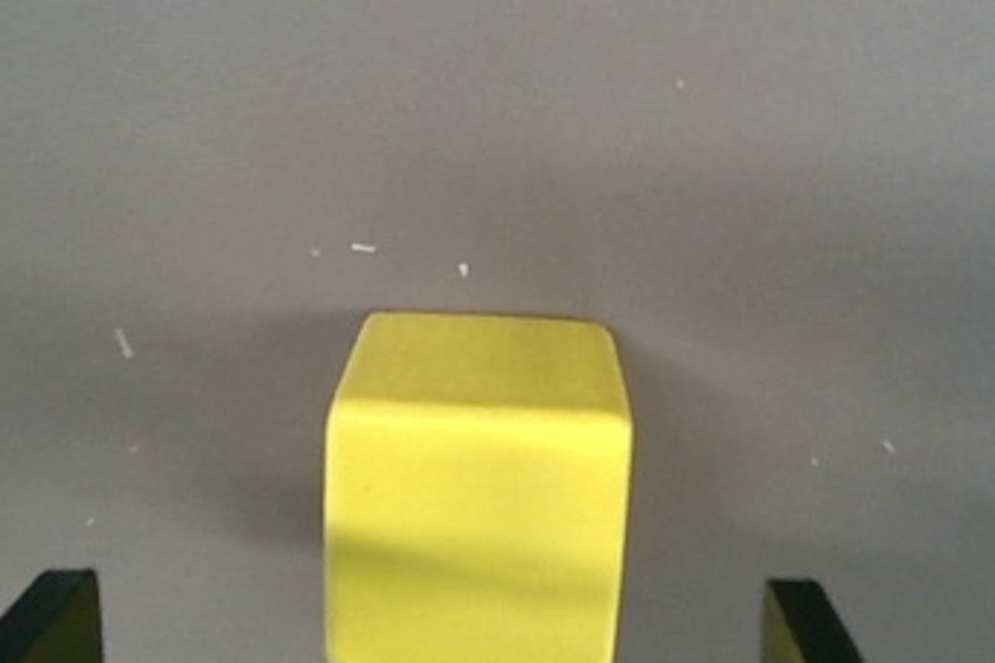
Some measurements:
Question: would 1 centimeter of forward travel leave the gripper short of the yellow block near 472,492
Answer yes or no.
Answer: Yes.

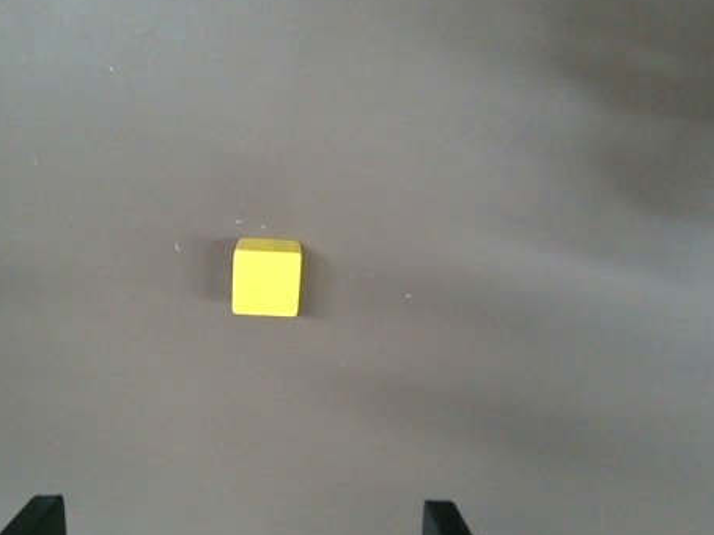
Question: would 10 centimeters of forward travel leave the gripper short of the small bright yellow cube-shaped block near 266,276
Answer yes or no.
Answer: Yes.

